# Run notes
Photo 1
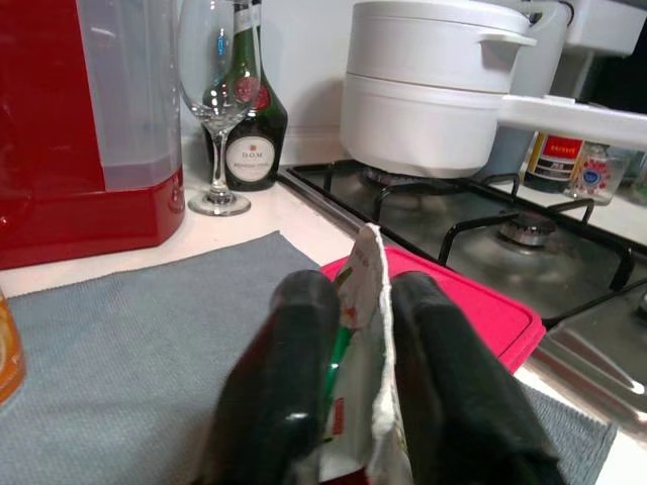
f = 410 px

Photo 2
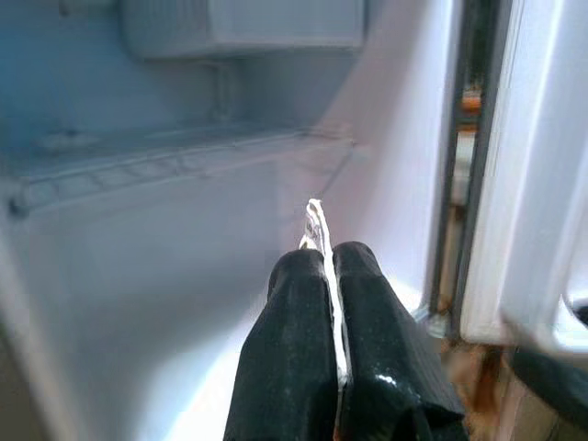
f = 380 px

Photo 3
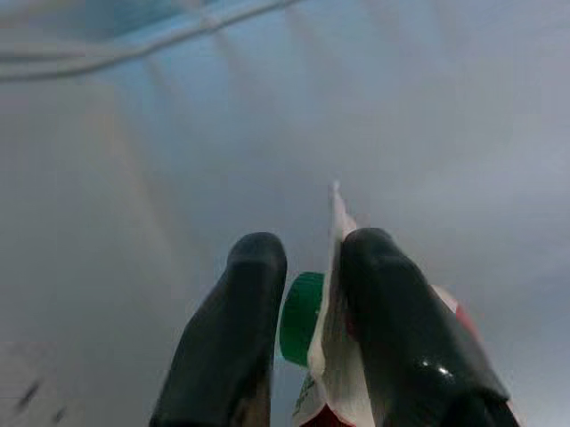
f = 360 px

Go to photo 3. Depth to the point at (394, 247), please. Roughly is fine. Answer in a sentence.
From the lens, the point at (394, 247) is about 0.08 meters away.

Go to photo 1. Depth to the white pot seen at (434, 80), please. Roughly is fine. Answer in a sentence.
The picture puts the white pot seen at (434, 80) at a depth of 0.39 meters.

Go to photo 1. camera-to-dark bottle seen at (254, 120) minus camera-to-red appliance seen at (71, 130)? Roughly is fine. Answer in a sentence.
Relative to the camera, the dark bottle seen at (254, 120) is deeper than the red appliance seen at (71, 130) by 0.17 meters.

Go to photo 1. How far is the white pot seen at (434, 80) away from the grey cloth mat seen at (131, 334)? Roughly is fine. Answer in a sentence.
distance from the white pot seen at (434, 80) to the grey cloth mat seen at (131, 334) is roughly 0.34 meters

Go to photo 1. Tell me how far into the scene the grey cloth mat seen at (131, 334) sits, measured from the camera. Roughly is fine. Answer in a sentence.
Judging by eye, the grey cloth mat seen at (131, 334) is 0.24 meters from the camera.

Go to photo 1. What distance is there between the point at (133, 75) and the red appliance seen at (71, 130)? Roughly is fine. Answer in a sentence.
The red appliance seen at (71, 130) lies at a distance from the point at (133, 75) of about 0.06 meters.

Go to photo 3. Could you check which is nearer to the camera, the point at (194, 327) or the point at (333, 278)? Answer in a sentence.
Comparing the point at (194, 327) and the point at (333, 278), the smaller distance from the camera belongs to the point at (194, 327).

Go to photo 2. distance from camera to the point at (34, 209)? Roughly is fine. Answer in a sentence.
From where the picture was taken, the point at (34, 209) is about 0.26 meters away.

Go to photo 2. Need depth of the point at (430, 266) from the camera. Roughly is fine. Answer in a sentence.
The camera's distance to the point at (430, 266) comes out to 0.45 meters.

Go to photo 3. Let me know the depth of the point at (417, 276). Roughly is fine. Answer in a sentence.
The point at (417, 276) sits 0.07 meters from the camera.

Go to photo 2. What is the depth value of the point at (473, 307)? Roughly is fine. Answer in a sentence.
In camera coordinates, the point at (473, 307) has a depth of 0.42 meters.

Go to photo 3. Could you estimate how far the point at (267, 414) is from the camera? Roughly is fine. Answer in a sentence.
Seen from the camera, the point at (267, 414) lies at a depth of 0.07 meters.

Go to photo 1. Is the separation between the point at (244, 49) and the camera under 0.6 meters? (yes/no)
yes

